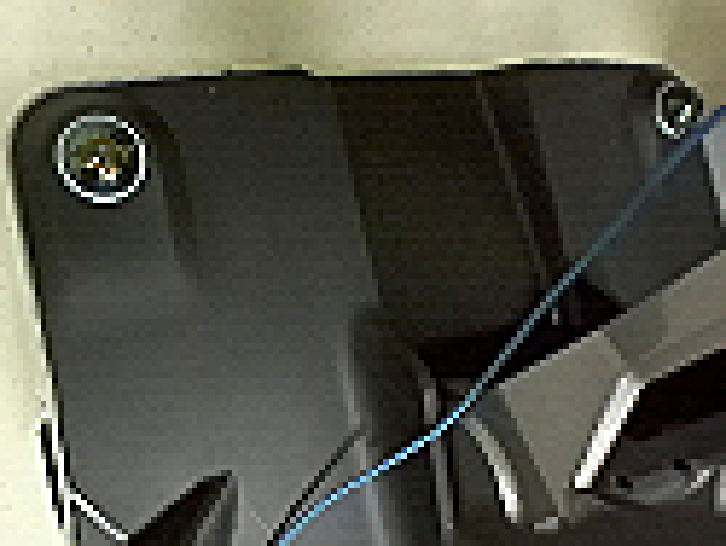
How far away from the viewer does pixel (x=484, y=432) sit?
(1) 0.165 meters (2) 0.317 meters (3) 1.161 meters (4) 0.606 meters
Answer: (2) 0.317 meters
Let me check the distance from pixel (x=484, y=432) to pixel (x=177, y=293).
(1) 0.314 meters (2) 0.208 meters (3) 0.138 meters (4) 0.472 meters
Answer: (2) 0.208 meters
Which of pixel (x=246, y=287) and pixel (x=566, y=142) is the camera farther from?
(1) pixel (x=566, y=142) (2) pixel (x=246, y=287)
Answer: (1) pixel (x=566, y=142)
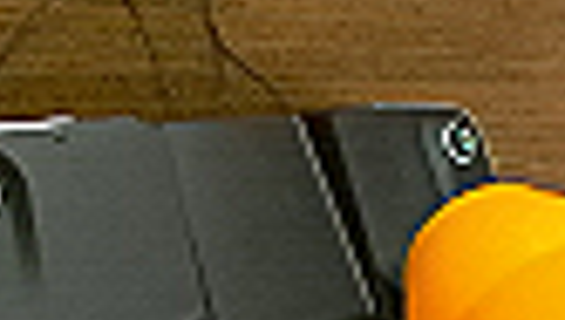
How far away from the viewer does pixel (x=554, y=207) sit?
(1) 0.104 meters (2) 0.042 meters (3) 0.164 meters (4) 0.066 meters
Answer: (3) 0.164 meters
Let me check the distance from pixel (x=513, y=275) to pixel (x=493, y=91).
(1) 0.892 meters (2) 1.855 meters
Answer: (1) 0.892 meters
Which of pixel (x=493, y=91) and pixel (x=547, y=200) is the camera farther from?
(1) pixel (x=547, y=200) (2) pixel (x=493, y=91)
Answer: (2) pixel (x=493, y=91)
